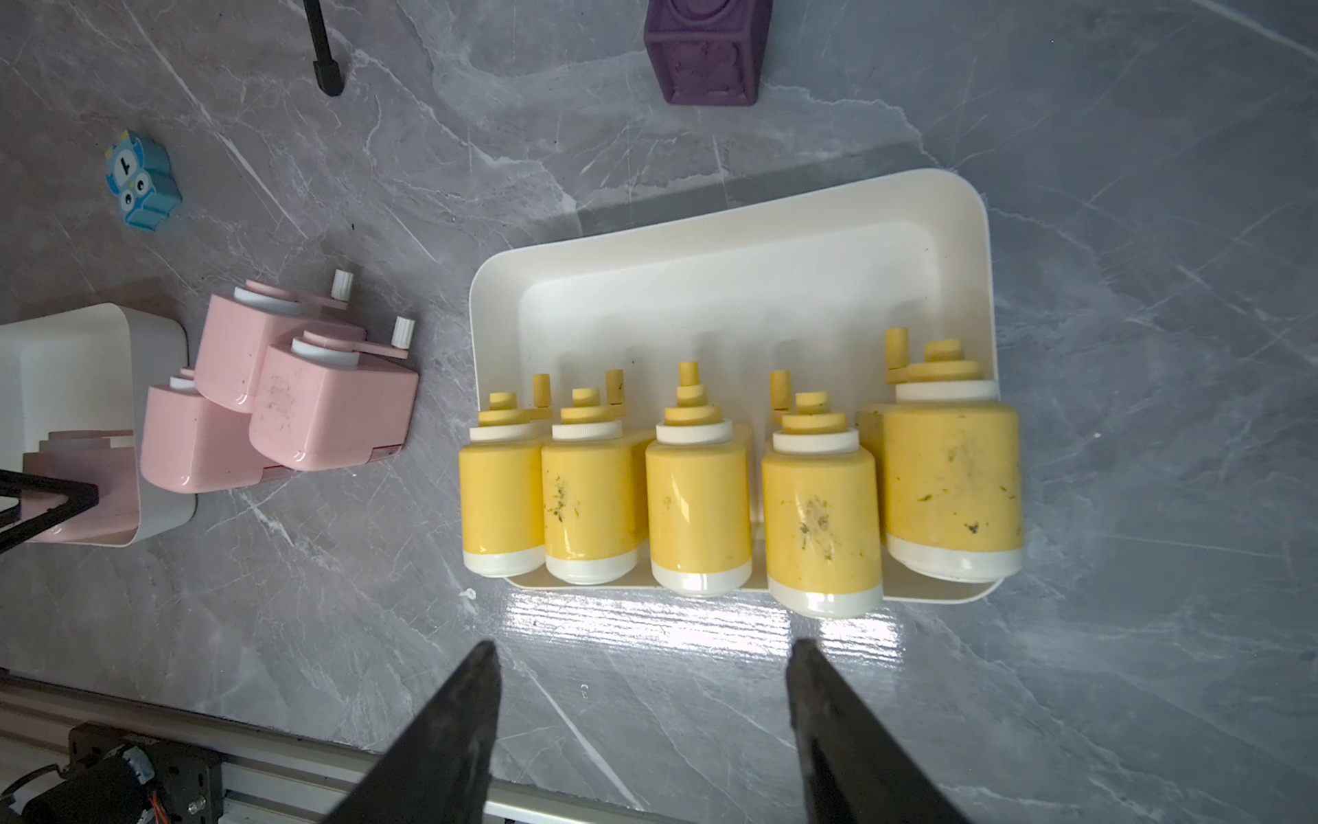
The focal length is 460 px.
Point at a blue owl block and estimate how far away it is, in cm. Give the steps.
Pixel: (139, 181)
Opposite edges: (113, 193), (170, 166)
Size in pixels = sqrt((170 - 113)^2 + (193 - 166)^2) = 63 px
Real size: about 5.4 cm
Depth = focal length * real size / size in pixels = 460 * 5.4 / 63 = 39.4 cm
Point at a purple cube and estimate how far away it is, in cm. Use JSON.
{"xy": [707, 38], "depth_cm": 22.7}
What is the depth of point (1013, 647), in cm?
23.9
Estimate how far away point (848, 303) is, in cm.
25.6
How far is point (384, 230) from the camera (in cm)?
34.9
